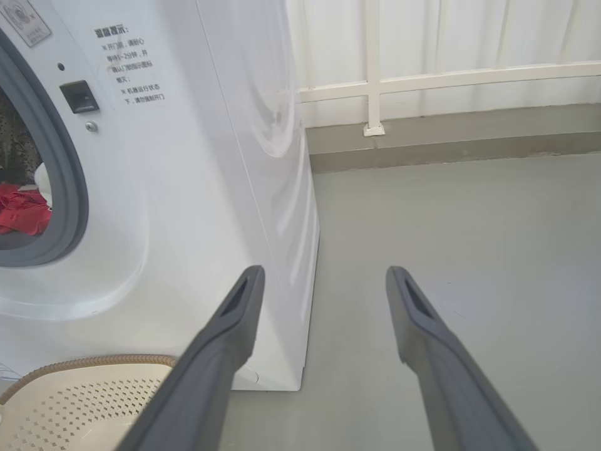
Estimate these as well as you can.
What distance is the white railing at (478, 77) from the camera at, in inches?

Roughly 32.3 inches.

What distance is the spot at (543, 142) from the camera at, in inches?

Roughly 31.8 inches.

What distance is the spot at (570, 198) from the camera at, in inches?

Roughly 26.7 inches.

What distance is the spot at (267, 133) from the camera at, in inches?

Roughly 13.2 inches.

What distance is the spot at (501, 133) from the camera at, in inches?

Roughly 32.8 inches.

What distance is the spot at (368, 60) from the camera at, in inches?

Roughly 31.9 inches.

